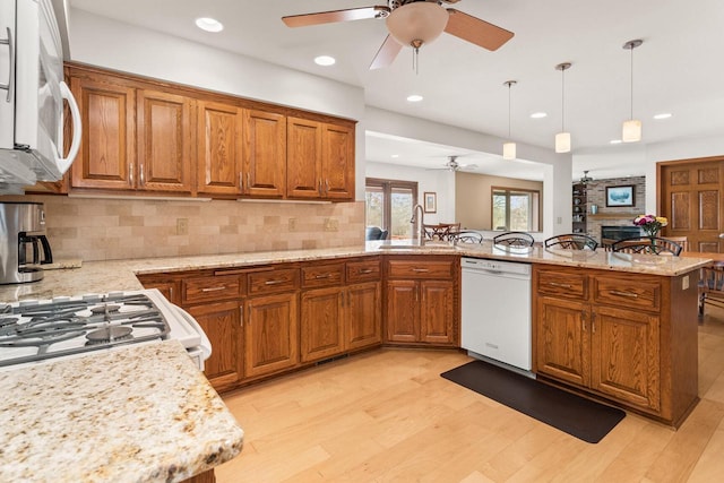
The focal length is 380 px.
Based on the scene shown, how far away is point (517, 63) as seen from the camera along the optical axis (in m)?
3.17

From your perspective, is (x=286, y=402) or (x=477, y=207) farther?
(x=477, y=207)

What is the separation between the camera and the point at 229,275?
250 centimetres

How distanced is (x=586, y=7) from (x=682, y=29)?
87 cm

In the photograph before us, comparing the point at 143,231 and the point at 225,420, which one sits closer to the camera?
the point at 225,420

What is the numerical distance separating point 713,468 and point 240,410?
2477 mm

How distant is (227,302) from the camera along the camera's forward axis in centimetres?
249

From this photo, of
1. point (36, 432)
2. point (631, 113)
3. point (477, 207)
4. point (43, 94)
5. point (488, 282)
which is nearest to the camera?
point (36, 432)

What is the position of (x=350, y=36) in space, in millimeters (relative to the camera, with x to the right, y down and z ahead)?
(-84, -1441, 2658)

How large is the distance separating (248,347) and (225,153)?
1437 millimetres

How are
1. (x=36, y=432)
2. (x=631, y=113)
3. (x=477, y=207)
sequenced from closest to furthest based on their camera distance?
(x=36, y=432), (x=631, y=113), (x=477, y=207)

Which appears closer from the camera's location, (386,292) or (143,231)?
(143,231)

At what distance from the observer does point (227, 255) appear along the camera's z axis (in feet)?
9.88

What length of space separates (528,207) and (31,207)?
12.3 metres

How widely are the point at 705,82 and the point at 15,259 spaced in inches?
214

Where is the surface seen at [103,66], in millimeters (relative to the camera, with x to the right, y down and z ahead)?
(-1626, -1103, 2375)

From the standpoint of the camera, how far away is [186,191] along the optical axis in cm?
269

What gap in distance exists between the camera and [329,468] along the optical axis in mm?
1805

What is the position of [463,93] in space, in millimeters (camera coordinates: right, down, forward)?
(1036, -1517, 3865)

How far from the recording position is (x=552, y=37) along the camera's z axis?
2711mm

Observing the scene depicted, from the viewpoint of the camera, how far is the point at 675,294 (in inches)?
83.1

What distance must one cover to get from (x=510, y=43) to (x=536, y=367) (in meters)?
2.37

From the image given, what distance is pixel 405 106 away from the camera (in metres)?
4.32
